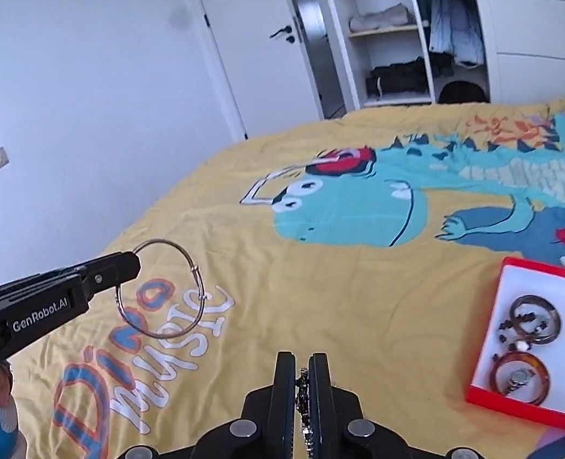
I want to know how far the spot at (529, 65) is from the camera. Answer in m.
About 1.057 m from the camera.
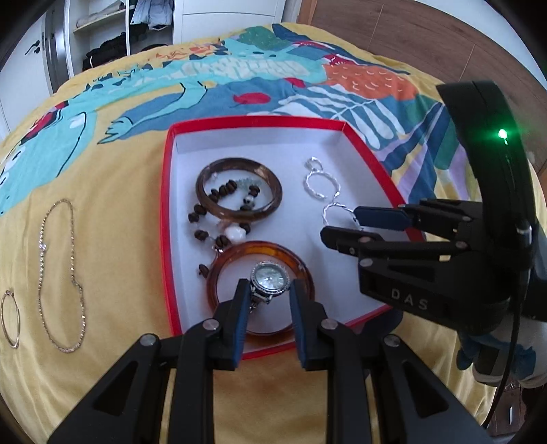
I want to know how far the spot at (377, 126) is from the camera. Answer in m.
About 0.304 m from the camera.
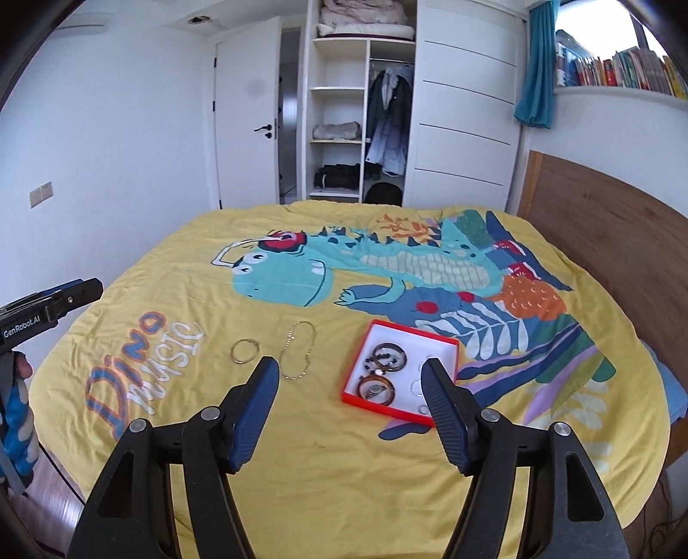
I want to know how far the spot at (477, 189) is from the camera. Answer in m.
About 1.515 m from the camera.
